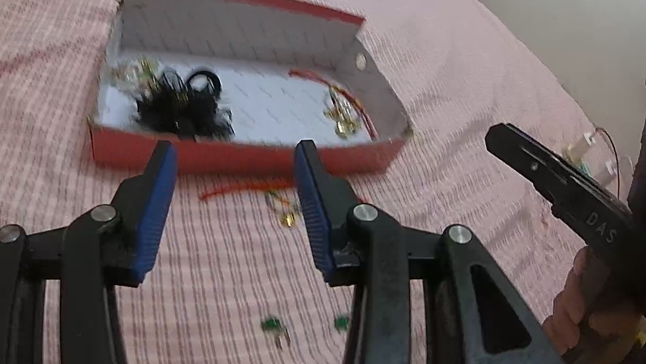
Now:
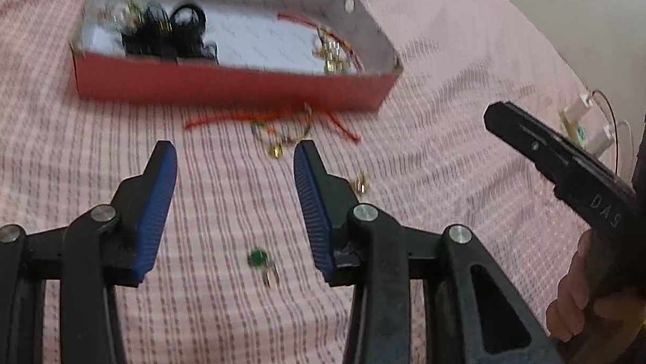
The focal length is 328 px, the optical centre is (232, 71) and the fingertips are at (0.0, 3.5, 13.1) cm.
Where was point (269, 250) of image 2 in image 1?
[281, 316]
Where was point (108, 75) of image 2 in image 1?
[126, 149]
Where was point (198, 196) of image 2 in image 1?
[215, 267]
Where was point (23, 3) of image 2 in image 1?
[34, 58]
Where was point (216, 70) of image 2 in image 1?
[232, 146]
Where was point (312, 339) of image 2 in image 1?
out of view
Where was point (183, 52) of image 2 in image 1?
[199, 125]
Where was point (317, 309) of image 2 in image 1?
out of view
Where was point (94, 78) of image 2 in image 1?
[111, 149]
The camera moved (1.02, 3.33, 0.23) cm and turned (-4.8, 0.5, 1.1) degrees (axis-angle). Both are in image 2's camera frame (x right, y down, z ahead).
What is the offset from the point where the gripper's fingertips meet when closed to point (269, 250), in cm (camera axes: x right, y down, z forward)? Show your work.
In image 1: (281, 316)
Lens distortion: too large to triangulate
Estimated depth ≈ 17.2 cm
Right of the camera ≈ 2.2 cm
Down from the camera ≈ 10.5 cm
From the fingertips = (right, down, depth) - fingertips = (2.2, 10.5, 17.2) - (0.0, 3.5, 13.1) = (2.2, 7.0, 4.1) cm
Is that point where the fingertips would close? no
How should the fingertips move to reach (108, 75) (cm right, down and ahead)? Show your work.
In image 1: (126, 149)
Lens distortion: too large to triangulate
Estimated depth ≈ 21.1 cm
Right of the camera ≈ -8.3 cm
Down from the camera ≈ 0.3 cm
From the fingertips = (right, down, depth) - fingertips = (-8.3, 0.3, 21.1) - (0.0, 3.5, 13.1) = (-8.3, -3.2, 8.0) cm
Is that point where the fingertips would close? no
